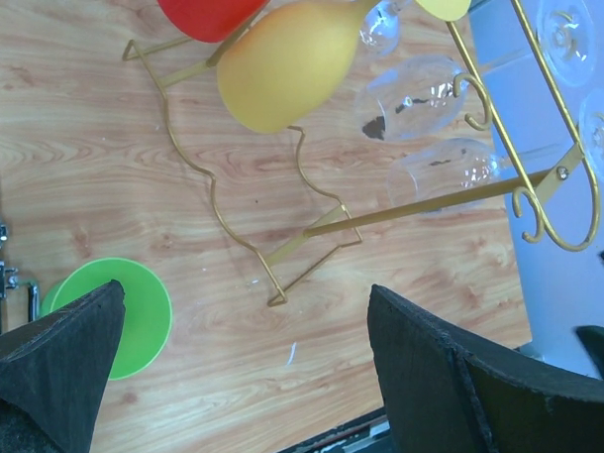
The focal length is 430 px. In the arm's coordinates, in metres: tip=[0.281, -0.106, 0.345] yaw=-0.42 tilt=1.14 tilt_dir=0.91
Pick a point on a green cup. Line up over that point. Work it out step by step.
Green cup: pixel (148, 322)
Going straight down, the gripper lands at: (92, 310)
Error right in the picture ~ 0.017 m
Error up in the picture ~ -0.012 m
Picture right, in the arm's axes = (cos(yaw), sin(yaw)) = (cos(-0.42), sin(-0.42)) = (0.913, -0.408)
Picture up, in the arm's axes = (-sin(yaw), cos(yaw)) = (0.408, 0.913)
Move = error right * picture right + error up * picture up = 0.017 * (0.913, -0.408) + (-0.012) * (0.408, 0.913) = (0.011, -0.018) m
New position = tip + move = (0.281, -0.106) + (0.011, -0.018) = (0.292, -0.124) m
Distance to move = sqrt(0.011**2 + (-0.018)**2) = 0.021 m
Lined up before moving (within 0.02 m)? 0.021 >= 0.02, so no
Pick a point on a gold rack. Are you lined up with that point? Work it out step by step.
Gold rack: pixel (535, 185)
Going straight down, the gripper lands at: (92, 310)
Error right in the picture ~ 0.211 m
Error up in the picture ~ 0.076 m
Picture right, in the arm's axes = (cos(yaw), sin(yaw)) = (cos(-0.42), sin(-0.42)) = (0.913, -0.408)
Picture up, in the arm's axes = (-sin(yaw), cos(yaw)) = (0.408, 0.913)
Move = error right * picture right + error up * picture up = 0.211 * (0.913, -0.408) + 0.076 * (0.408, 0.913) = (0.224, -0.017) m
New position = tip + move = (0.281, -0.106) + (0.224, -0.017) = (0.505, -0.123) m
Distance to move = sqrt(0.224**2 + (-0.017)**2) = 0.225 m
Lined up (within 0.02 m)? 0.225 >= 0.02, so no
